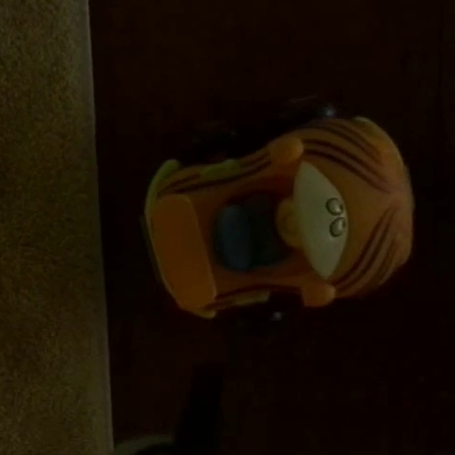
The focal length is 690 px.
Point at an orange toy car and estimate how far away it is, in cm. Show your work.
Location: (284, 220)
Edges: (155, 258), (409, 187)
Size in pixels = √((409 − 155)² + (258 − 187)²) = 264 px
True size ≈ 11.4 cm
Depth = focal length × true size ÷ size in pixels = 690 × 11.4 ÷ 264 = 29.8 cm
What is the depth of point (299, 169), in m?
0.281
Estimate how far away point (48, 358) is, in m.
0.339
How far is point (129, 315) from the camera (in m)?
0.348
